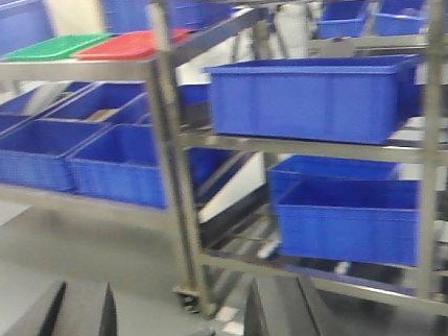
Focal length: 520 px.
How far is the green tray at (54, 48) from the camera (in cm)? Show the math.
True size ≈ 35.3 cm
Edge pixels: (4, 59), (109, 38)
Apparent size = √((109 - 4)² + (59 - 38)²) = 107 px
Distance from the camera = focal length · true size / apparent size = 520 · 35.3 / 107 = 171.6 cm
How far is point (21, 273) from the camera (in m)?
2.149
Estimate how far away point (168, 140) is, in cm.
146.2
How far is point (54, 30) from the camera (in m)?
2.030
